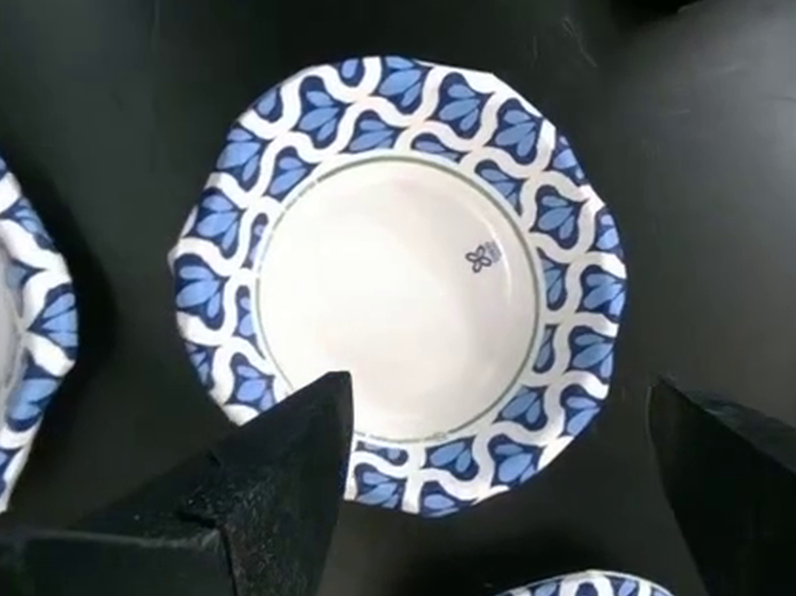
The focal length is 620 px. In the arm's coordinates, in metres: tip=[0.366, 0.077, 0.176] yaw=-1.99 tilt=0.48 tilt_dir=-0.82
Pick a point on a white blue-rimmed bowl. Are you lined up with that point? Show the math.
White blue-rimmed bowl: at (395, 256)
Where the gripper would land: (403, 369)
Error right in the image ≈ -0.005 m
Error up in the image ≈ 0.053 m
Image right, in the arm's axes = (cos(yaw), sin(yaw)) = (cos(-1.99), sin(-1.99)) = (-0.407, -0.913)
Image up, in the arm's axes = (-sin(yaw), cos(yaw)) = (0.913, -0.407)
Move = error right × image right + error up × image up = -0.005 × (-0.407, -0.913) + 0.053 × (0.913, -0.407) = (0.050, -0.017) m
Target = tip + move = (0.366, 0.077) + (0.050, -0.017) = (0.416, 0.060) m
Length of the move = √(0.050² + (-0.017)²) = 0.053 m
Lined up (within 0.02 m)? 0.053 ≥ 0.02, so no
